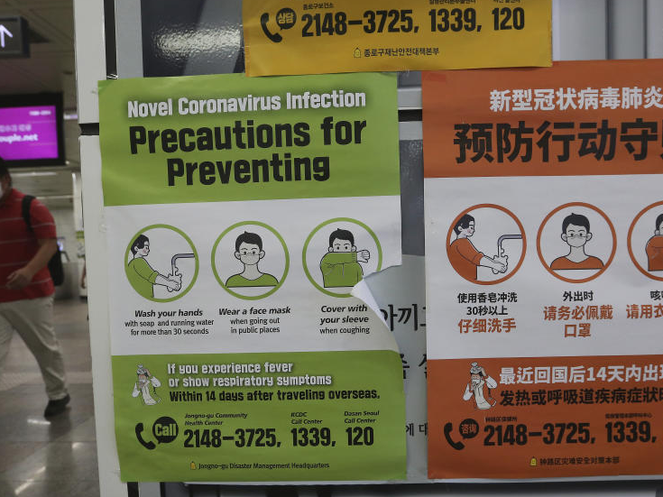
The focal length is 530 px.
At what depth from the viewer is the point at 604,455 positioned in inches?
48.1

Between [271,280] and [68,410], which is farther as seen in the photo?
[68,410]

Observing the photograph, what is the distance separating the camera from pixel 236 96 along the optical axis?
120 centimetres

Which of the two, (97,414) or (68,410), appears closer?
(97,414)

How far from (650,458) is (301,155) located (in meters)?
1.04

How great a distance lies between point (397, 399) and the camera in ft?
4.01

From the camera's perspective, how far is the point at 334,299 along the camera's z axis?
1209 mm

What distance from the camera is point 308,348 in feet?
3.98

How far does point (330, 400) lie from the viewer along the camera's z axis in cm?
122

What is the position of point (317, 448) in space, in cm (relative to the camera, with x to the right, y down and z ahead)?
(-3, 46, 123)

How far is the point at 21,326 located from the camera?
3762 millimetres

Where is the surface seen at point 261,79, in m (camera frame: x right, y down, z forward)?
(-0.16, -0.38, 1.19)

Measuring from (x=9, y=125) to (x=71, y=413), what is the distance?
4.70m

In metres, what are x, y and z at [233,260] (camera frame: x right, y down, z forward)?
(-0.22, 0.03, 1.21)

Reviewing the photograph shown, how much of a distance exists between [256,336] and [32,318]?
326 centimetres

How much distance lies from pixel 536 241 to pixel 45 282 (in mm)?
3605

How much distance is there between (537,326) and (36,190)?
68.6ft

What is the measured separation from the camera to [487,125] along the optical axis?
47.0 inches

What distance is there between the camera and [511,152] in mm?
1195

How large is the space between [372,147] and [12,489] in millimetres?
3068
